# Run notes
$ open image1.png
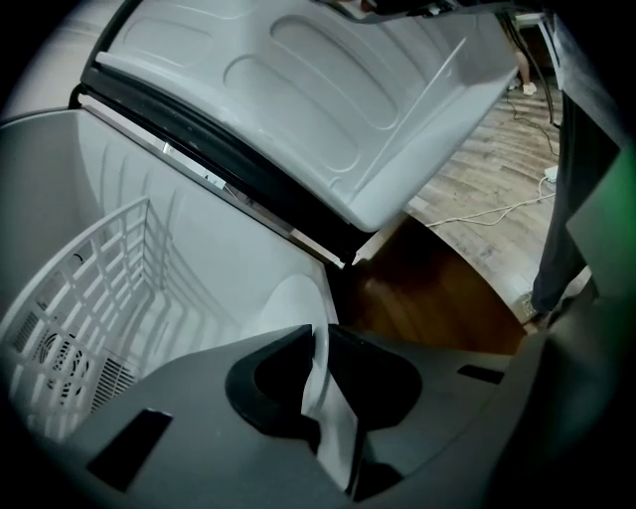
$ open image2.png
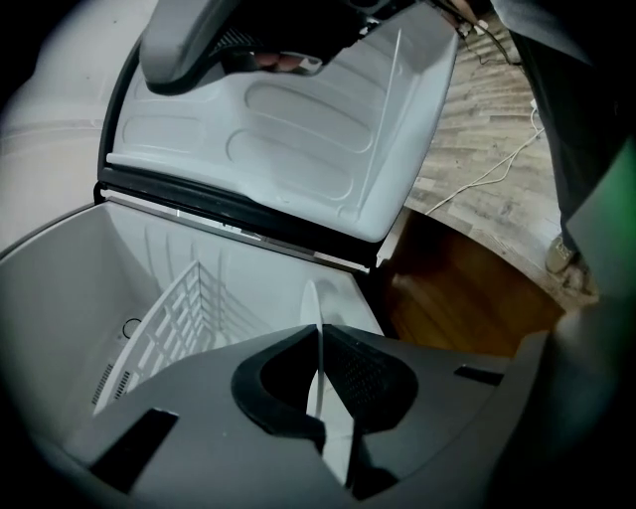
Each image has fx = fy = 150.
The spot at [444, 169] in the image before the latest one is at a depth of 1062 millimetres.
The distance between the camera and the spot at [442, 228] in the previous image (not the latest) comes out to 918 millimetres.
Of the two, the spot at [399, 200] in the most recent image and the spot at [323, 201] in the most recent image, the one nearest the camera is the spot at [399, 200] in the most recent image.
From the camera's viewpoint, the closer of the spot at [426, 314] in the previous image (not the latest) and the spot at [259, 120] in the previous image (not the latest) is the spot at [259, 120] in the previous image (not the latest).
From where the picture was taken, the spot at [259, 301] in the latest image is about 220 millimetres away.
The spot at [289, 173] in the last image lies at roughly 153 millimetres from the camera.
